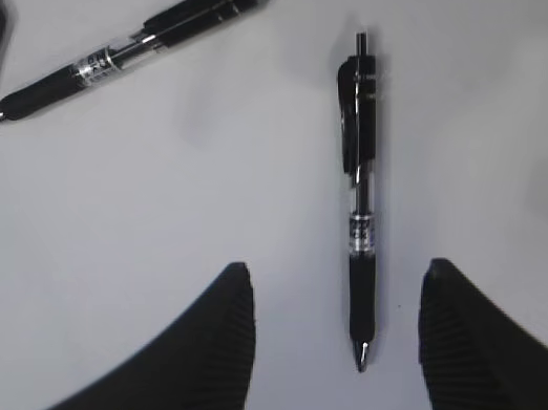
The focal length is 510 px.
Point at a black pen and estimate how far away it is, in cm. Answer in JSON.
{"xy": [361, 198], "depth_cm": 21.7}
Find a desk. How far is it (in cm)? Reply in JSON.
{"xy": [545, 73], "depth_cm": 20.8}
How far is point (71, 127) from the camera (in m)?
0.237
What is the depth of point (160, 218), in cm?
24.0
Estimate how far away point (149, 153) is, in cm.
23.5
